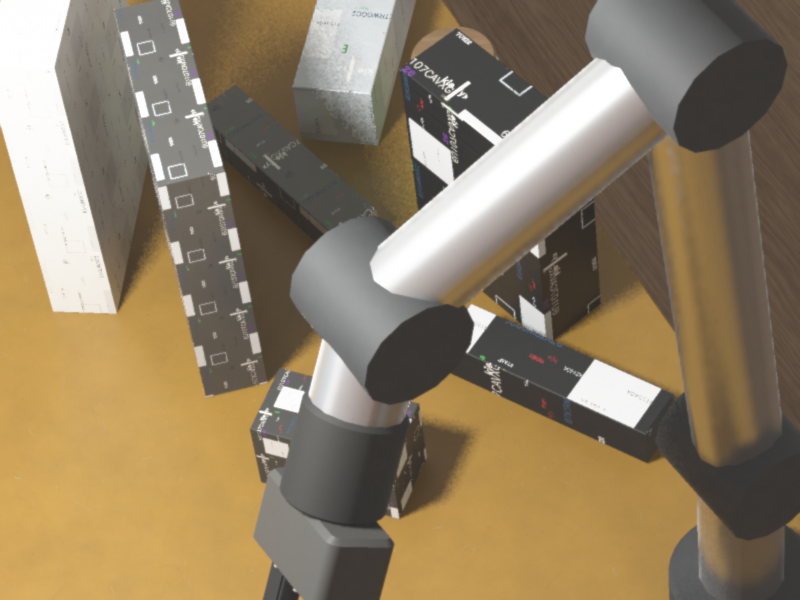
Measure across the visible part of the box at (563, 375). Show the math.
Physical size: about 5.9 cm
Edge pixels: (545, 416), (575, 350)
Apparent size = sqrt((575 - 545)^2 + (416 - 350)^2) = 72 px
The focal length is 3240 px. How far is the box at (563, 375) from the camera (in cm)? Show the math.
Distance = focal length * physical size / apparent size = 3240 * 5.9 / 72 = 265.5 cm
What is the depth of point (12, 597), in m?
2.557
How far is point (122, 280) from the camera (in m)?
2.742
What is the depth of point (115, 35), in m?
2.687
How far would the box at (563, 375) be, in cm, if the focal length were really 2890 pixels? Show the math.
Distance = focal length * physical size / apparent size = 2890 * 5.9 / 72 = 236.8 cm
